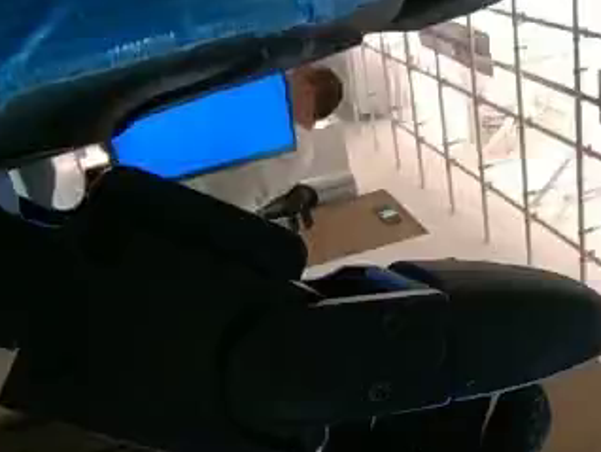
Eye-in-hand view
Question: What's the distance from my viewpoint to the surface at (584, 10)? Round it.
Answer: About 3.0 metres.

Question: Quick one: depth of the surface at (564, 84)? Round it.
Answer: About 3.2 metres.

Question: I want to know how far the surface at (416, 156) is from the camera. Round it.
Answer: About 4.5 metres.

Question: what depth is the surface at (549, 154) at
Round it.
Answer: About 3.5 metres.

